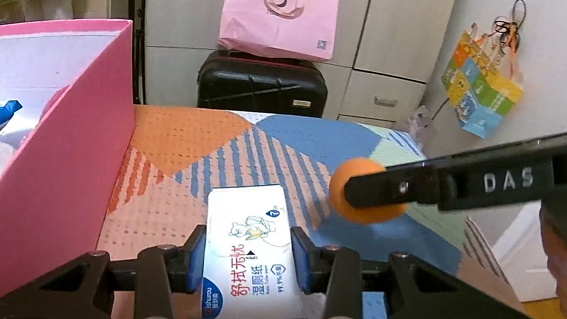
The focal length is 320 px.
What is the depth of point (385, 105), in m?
1.108
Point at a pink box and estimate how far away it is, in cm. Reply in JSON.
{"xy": [43, 212], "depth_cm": 10.8}
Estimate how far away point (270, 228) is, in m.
0.143
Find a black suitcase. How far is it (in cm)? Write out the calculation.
Position in the image: (234, 80)
Opposite edges: (198, 77), (326, 88)
Size in pixels = sqrt((326 - 198)^2 + (88 - 77)^2) = 128 px
Physical size: about 34.4 cm
Distance from the camera = focal length * physical size / size in pixels = 320 * 34.4 / 128 = 86.0 cm
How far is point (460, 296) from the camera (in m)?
0.061
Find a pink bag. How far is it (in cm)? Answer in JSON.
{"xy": [279, 11], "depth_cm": 77.5}
